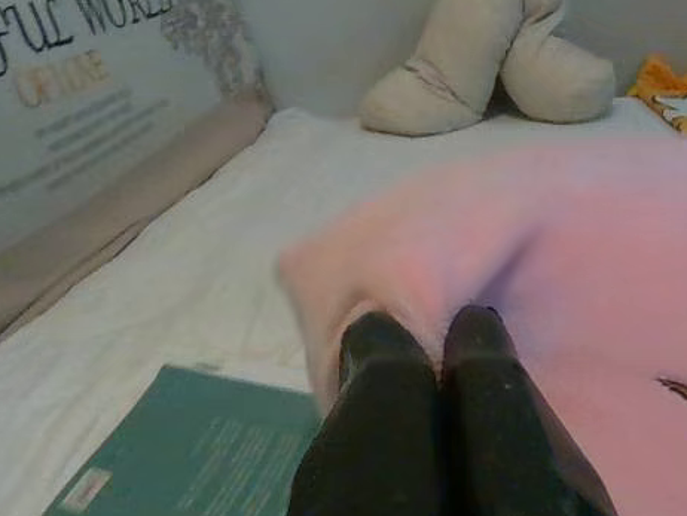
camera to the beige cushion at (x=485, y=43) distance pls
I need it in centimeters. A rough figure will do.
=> 111
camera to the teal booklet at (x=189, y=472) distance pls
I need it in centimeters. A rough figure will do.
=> 42
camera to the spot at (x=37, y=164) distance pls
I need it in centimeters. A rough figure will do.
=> 77
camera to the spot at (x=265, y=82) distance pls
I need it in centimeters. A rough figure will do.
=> 139
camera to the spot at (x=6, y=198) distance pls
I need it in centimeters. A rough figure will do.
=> 73
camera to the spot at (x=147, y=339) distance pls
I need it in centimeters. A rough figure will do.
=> 61
